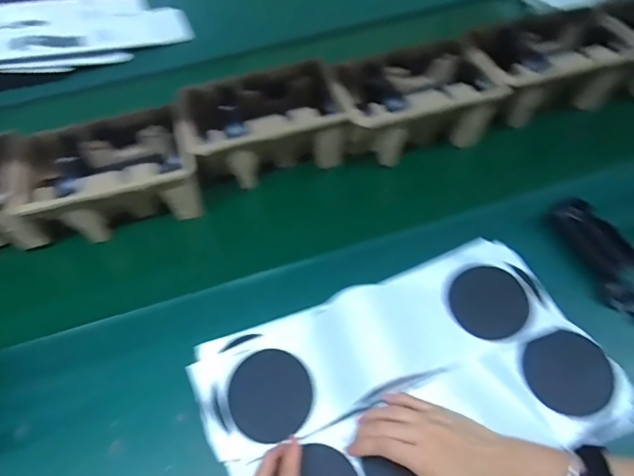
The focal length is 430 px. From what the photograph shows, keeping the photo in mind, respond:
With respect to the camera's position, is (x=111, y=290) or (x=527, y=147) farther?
(x=527, y=147)

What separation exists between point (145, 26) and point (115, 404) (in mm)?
814

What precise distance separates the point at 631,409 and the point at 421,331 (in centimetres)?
22.4

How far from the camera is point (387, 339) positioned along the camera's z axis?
48.5 cm

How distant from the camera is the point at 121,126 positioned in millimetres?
599

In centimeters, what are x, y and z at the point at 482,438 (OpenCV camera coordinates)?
(15.3, 18.7, 41.1)

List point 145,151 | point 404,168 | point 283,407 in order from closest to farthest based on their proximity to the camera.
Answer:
point 283,407
point 145,151
point 404,168

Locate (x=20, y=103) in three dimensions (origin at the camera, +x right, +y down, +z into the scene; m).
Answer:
(-0.611, -0.278, 0.853)

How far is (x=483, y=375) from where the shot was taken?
1.550 feet

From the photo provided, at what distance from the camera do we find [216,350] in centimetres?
48.7

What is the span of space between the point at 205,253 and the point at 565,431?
50.7 cm

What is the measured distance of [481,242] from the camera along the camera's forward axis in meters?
0.570

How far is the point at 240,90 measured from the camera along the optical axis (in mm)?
624

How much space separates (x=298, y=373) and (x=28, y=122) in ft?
2.696

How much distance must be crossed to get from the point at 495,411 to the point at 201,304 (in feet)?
1.146

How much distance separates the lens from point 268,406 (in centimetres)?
45.4

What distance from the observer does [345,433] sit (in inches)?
17.99

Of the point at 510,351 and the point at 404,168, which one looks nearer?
the point at 510,351

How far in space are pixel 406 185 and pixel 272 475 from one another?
455mm

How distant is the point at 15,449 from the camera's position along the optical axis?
17.62 inches

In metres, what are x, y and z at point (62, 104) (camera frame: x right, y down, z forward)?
(-0.542, -0.284, 0.886)

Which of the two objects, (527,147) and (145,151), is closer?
(145,151)

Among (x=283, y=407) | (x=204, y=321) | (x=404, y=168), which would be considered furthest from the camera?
(x=404, y=168)
